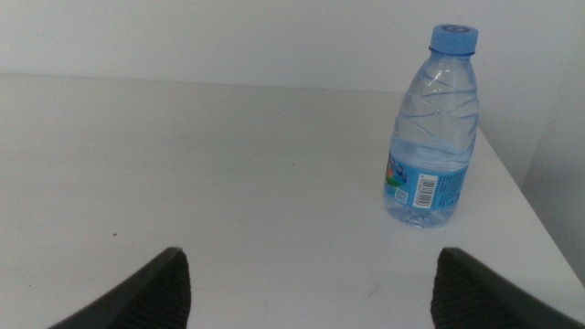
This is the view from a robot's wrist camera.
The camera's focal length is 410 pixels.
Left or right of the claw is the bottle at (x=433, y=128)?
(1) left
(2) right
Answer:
(2)
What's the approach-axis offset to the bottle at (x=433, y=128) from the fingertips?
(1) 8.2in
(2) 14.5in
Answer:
(1)
